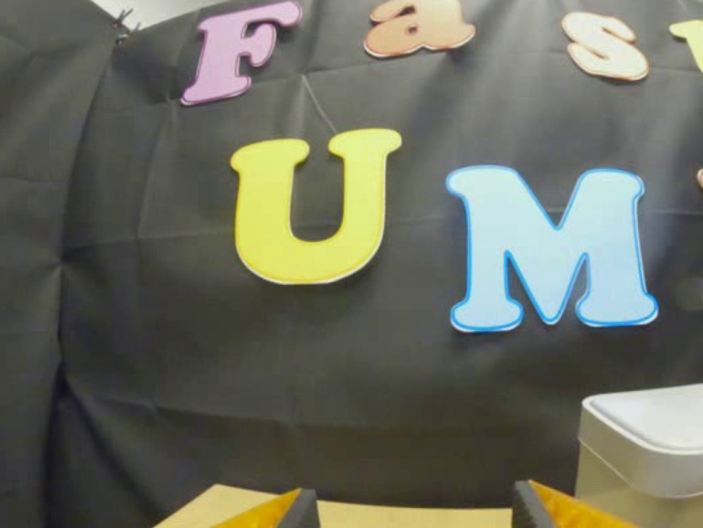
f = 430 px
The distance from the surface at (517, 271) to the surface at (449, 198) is 0.200 m.
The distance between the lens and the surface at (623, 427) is 0.324 m.
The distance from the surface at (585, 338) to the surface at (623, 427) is 0.393 m.
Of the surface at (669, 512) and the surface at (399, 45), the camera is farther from the surface at (399, 45).
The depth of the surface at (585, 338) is 0.681 m.
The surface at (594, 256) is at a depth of 0.690 m.
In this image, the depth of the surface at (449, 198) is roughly 0.780 m.
